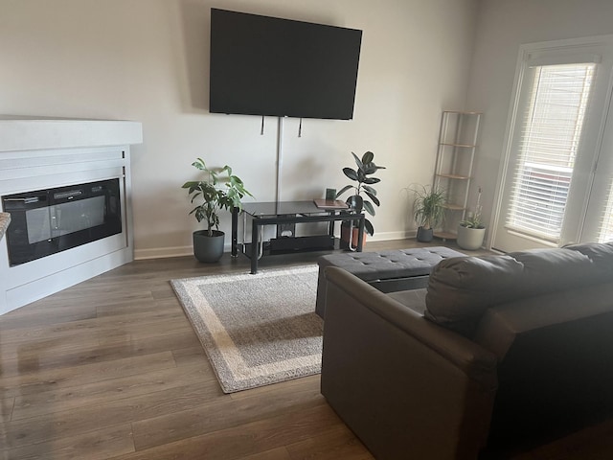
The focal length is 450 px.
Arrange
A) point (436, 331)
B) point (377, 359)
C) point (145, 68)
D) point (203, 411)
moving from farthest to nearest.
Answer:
point (145, 68)
point (203, 411)
point (377, 359)
point (436, 331)

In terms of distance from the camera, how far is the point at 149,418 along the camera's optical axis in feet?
6.86

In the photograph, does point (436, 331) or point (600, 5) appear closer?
point (436, 331)

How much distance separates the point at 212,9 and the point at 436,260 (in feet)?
9.17

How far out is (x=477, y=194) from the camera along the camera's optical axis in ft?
17.5

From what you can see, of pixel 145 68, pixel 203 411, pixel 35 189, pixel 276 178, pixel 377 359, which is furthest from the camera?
pixel 276 178

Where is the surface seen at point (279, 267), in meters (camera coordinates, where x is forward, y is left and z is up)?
(4.18, 0.25, -0.35)

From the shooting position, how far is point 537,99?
4578mm

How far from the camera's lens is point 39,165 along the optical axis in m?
3.13

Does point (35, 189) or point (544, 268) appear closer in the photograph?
point (544, 268)

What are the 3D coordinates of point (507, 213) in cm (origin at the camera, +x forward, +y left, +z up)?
(500, -221, 18)

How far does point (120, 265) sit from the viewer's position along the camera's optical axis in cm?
401

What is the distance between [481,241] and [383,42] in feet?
7.98

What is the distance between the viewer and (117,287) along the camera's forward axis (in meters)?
3.55

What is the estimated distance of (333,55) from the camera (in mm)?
4492

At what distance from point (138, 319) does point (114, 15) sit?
246 cm

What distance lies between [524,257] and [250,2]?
354cm

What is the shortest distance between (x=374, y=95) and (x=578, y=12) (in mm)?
1997

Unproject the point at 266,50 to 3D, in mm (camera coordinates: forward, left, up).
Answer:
(4164, 364, 1646)

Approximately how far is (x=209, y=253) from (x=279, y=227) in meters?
0.77

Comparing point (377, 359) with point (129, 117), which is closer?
point (377, 359)

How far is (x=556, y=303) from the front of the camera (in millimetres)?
1554

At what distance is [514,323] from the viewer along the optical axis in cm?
142
